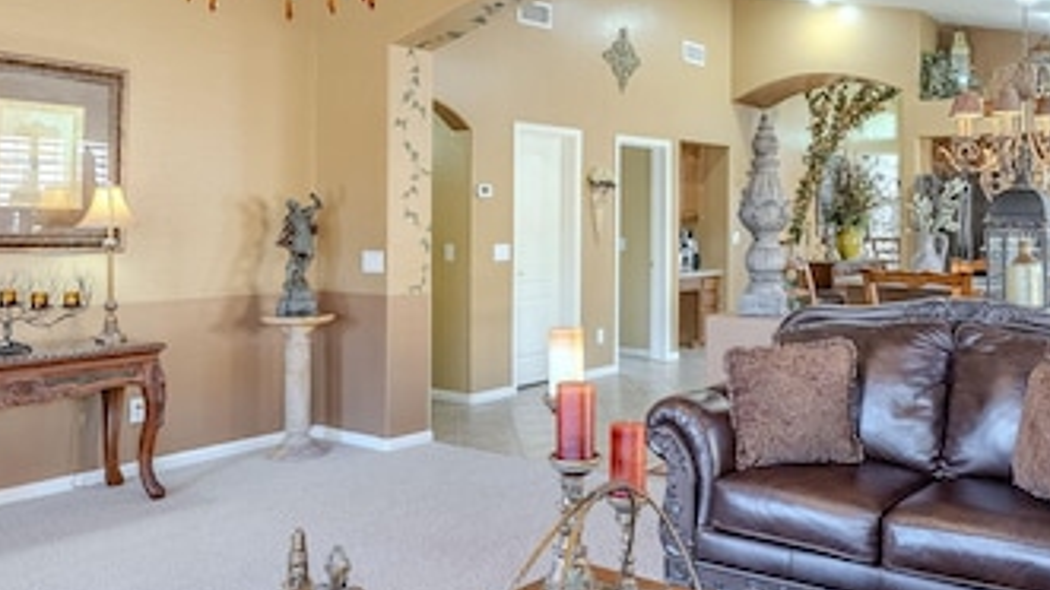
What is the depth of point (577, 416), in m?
1.54
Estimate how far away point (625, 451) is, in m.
1.58
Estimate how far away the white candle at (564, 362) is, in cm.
166.7
